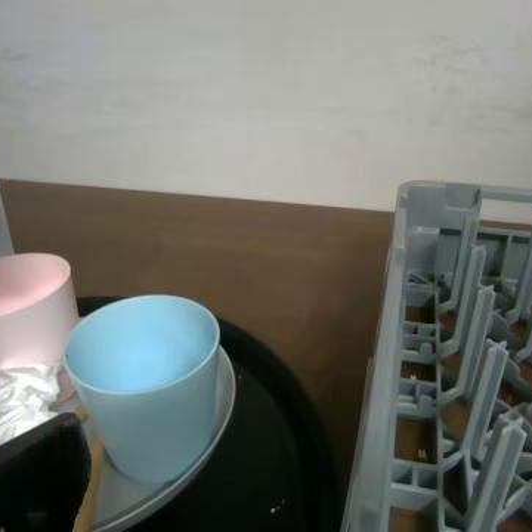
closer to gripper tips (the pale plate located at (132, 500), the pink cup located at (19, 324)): pale plate
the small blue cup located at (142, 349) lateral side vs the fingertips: left
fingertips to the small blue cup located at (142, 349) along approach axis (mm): 160
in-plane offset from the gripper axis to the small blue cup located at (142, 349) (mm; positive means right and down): (-100, 89)
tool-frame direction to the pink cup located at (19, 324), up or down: down
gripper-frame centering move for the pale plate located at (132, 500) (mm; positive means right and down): (-97, 147)
